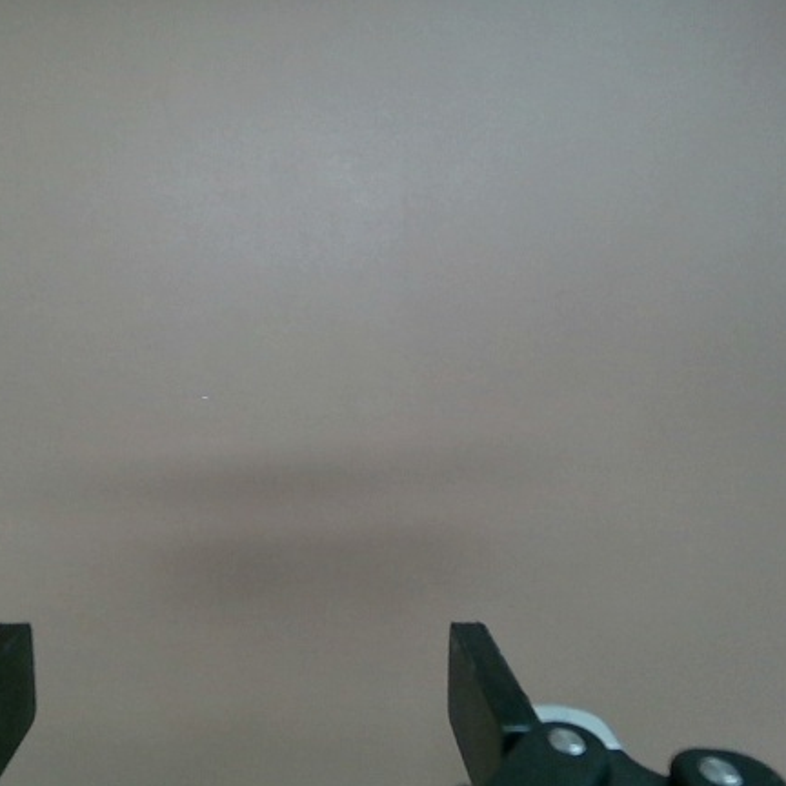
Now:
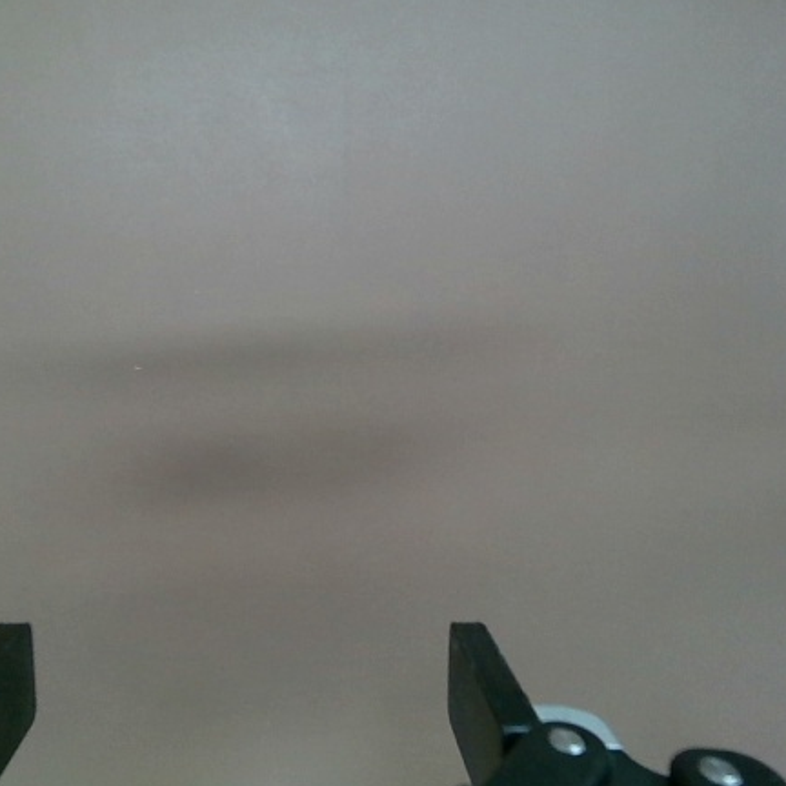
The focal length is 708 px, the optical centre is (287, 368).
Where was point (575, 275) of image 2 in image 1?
[627, 312]
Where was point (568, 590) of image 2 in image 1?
[632, 634]
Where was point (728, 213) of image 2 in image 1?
[776, 253]
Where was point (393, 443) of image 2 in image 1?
[450, 474]
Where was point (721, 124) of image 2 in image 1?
[763, 169]
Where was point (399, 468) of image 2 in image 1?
[456, 500]
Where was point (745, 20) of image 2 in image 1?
[779, 75]
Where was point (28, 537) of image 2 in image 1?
[93, 559]
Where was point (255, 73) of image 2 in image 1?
[322, 126]
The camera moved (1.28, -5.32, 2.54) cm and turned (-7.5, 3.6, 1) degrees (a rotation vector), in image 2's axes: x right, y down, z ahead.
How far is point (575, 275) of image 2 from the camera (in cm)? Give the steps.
In image 1: (627, 312)
Lens distortion: small
Without the rotation = (627, 312) rotated by (7.5, -3.6, -1) degrees = (578, 215)
Disparity in y = 215 − 275 = -60 px
Pixels from centre = 215 − 368 = -153 px
Depth = (focal length × move down − pixels from centre × move ahead) / disparity = (708 × (-5.32) − (-153) × 2.54) / (-60) = (-3766.56 − (-388.62)) / (-60) = -3377.94 / (-60) = 56.3 cm
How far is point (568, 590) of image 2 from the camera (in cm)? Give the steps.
In image 1: (632, 634)
Lens distortion: small
Without the rotation = (632, 634) rotated by (7.5, -3.6, -1) degrees = (570, 522)
Disparity in y = 522 − 590 = -68 px
Pixels from centre = 522 − 368 = 154 px
Depth = (focal length × move down − pixels from centre × move ahead) / disparity = (708 × (-5.32) − 154 × 2.54) / (-68) = (-3766.56 − 391.16) / (-68) = -4157.72 / (-68) = 61.1 cm
